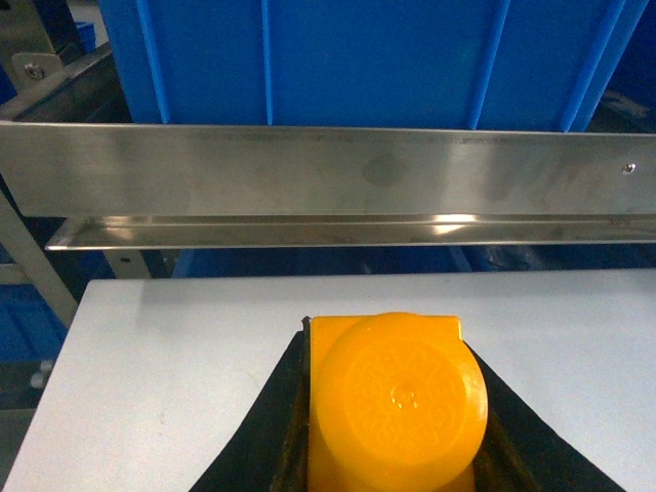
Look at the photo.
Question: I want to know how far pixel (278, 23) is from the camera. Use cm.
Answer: Roughly 24.0 centimetres from the viewpoint.

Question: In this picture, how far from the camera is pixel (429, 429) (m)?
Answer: I'd say 0.063 metres.

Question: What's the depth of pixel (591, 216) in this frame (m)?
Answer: The depth is 0.353 metres.

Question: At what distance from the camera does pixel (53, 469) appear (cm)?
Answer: I'd say 28.4 centimetres.

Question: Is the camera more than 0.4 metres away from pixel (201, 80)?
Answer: nope

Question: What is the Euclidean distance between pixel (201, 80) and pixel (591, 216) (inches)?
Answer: 12.9 inches

